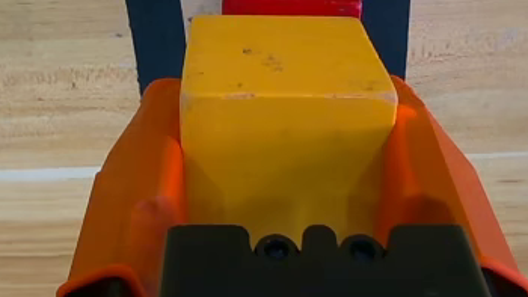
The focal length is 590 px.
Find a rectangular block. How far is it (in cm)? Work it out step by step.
Location: (287, 95)
Opposite edges: (181, 128), (391, 128)
Apparent size = 391 - 181 = 210 px
Real size ≈ 4.2 cm
Depth = focal length · real size / apparent size = 590 · 4.2 / 210 = 11.8 cm
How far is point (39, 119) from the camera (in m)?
0.24
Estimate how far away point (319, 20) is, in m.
0.14
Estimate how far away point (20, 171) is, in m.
0.25
